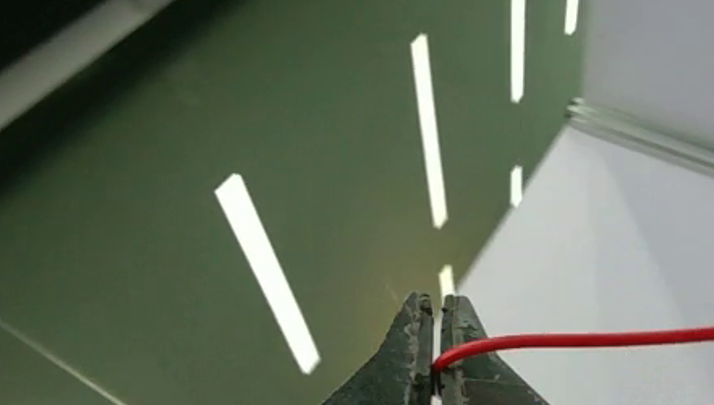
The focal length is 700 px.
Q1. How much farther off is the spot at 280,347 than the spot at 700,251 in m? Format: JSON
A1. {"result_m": 0.2}

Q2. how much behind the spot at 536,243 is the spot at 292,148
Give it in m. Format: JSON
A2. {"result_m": 0.5}

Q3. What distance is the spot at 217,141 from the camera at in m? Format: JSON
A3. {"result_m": 1.4}

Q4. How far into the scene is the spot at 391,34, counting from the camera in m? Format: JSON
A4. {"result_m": 1.6}

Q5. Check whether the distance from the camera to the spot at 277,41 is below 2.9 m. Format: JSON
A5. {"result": true}

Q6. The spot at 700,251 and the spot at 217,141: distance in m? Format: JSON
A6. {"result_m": 0.9}

